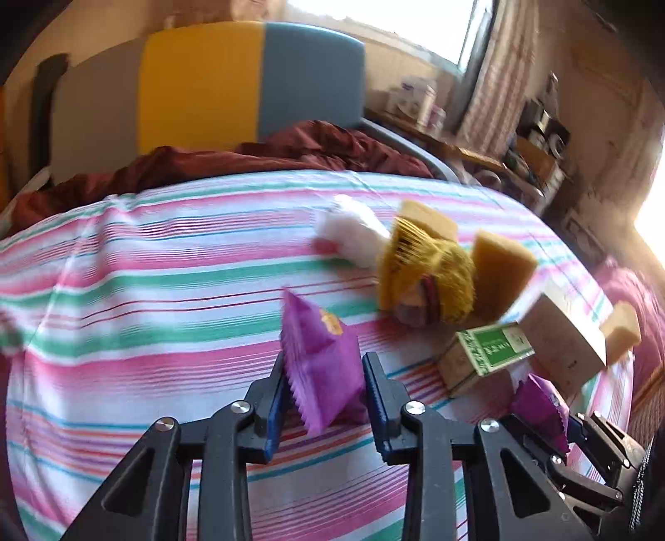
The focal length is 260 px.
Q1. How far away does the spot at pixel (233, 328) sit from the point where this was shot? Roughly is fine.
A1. Roughly 14 centimeters.

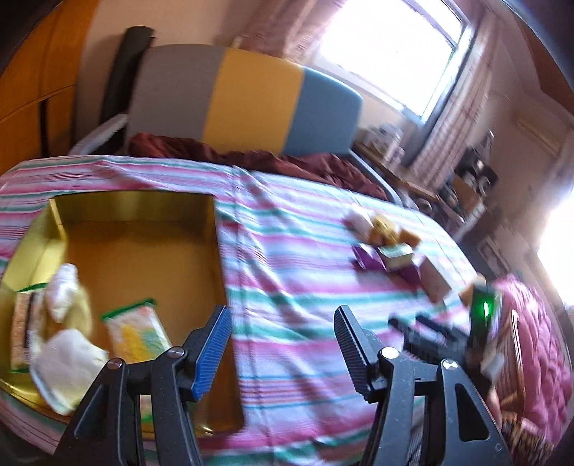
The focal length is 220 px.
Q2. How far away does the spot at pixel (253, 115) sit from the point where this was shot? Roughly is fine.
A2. Roughly 83 centimeters.

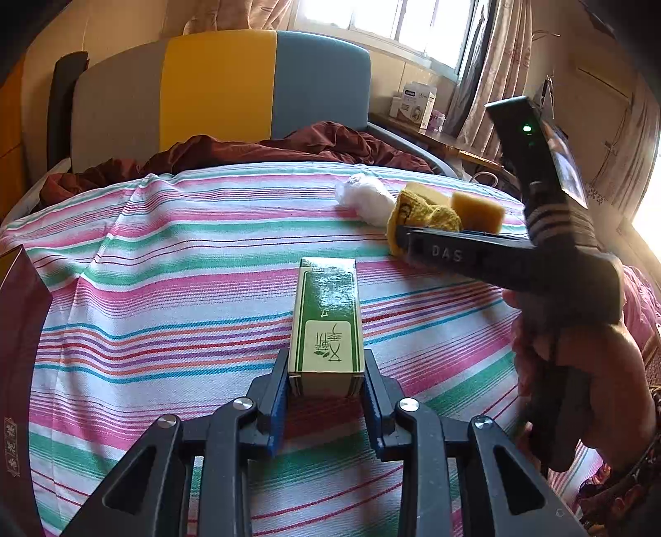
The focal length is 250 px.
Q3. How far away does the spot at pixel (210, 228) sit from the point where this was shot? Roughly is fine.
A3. Roughly 19 centimeters.

